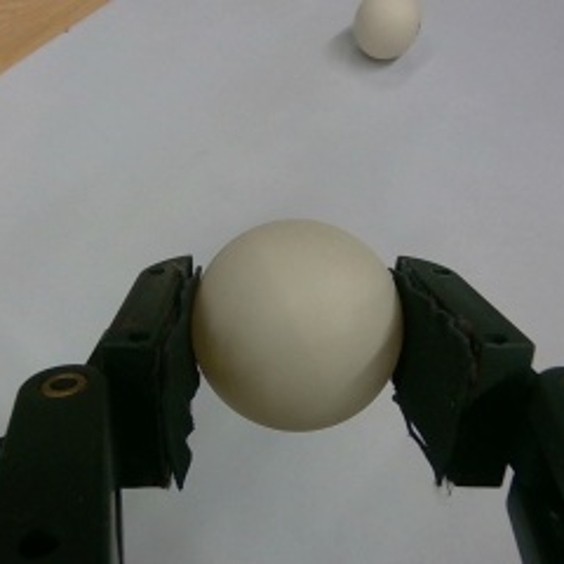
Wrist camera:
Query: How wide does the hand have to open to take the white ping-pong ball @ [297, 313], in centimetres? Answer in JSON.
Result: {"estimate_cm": 3.3}
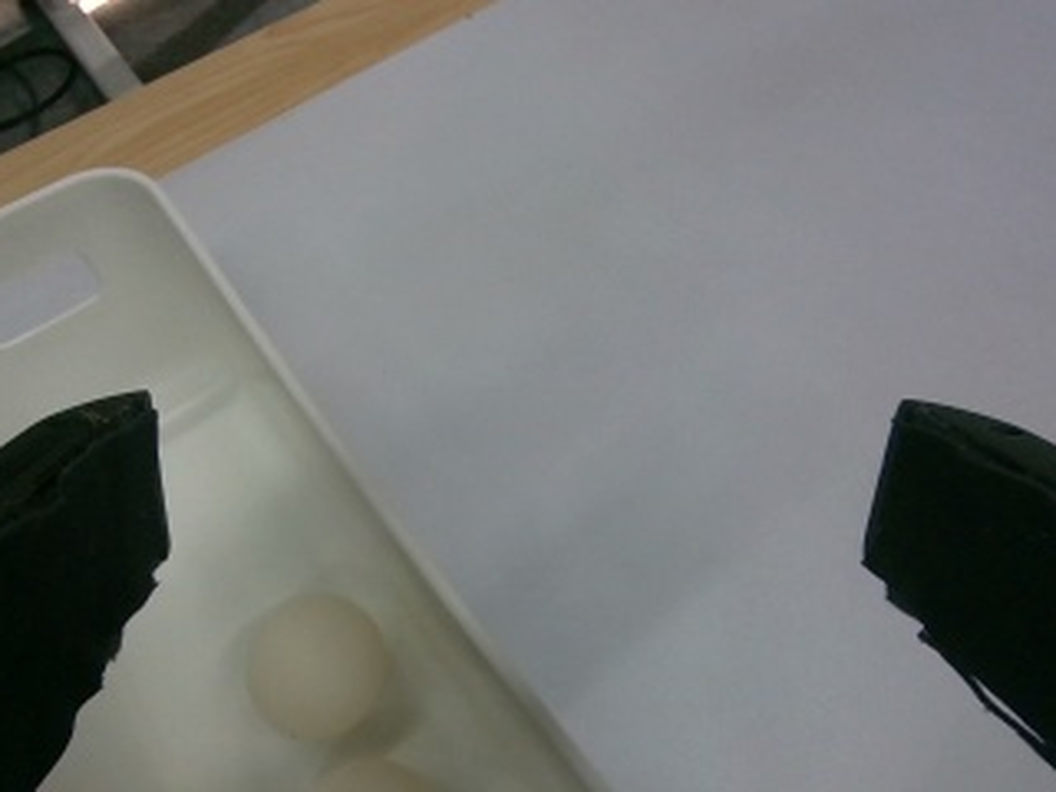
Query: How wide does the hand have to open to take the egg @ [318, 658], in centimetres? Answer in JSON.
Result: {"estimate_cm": 4.4}
